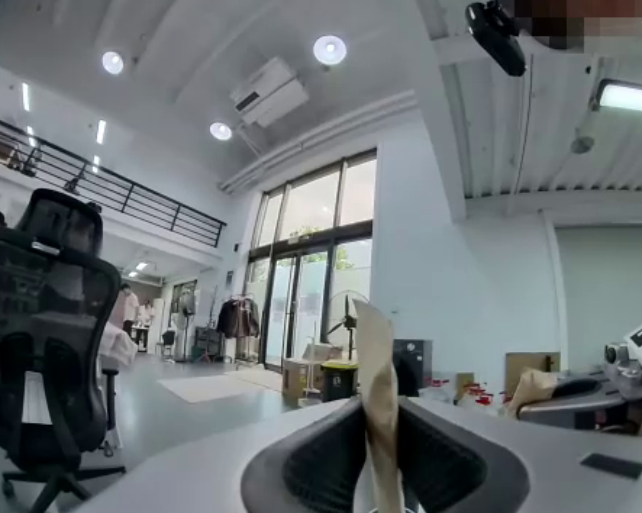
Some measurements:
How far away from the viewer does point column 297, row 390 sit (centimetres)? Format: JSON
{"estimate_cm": 236.7}
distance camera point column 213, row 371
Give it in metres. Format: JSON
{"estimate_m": 3.394}
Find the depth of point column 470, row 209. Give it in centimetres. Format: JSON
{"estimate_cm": 228.1}
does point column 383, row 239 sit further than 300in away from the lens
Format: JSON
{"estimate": false}
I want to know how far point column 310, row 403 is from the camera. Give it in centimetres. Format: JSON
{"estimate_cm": 209.4}
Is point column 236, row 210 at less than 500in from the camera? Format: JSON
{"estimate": true}
